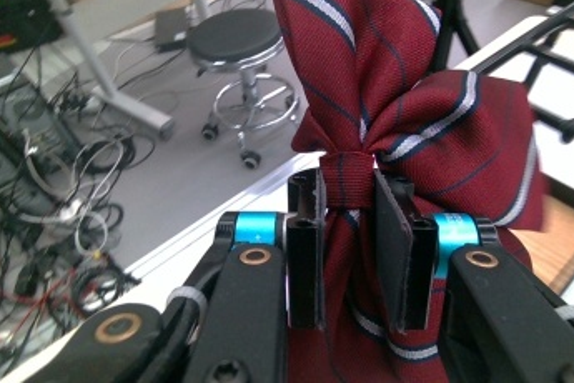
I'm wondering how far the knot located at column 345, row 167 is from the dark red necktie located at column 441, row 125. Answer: About 1 inch.
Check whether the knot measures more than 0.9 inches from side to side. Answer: No.
